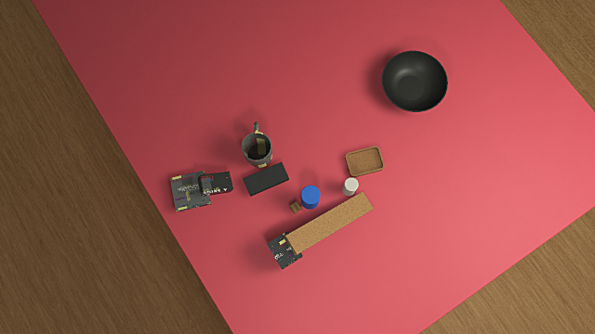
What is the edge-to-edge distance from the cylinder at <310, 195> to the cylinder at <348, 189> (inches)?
2.4 inches.
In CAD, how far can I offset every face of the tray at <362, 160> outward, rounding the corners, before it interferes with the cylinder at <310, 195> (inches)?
3.8 inches.
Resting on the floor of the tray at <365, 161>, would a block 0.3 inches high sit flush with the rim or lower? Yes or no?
Yes.
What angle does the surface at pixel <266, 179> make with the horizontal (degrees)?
0 deg.
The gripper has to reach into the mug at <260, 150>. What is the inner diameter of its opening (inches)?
2.6 inches.
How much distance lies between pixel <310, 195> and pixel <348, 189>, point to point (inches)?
3.7 inches.
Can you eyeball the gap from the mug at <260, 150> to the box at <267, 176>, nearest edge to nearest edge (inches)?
0.3 inches.
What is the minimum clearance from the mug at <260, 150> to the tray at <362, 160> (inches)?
7.1 inches.
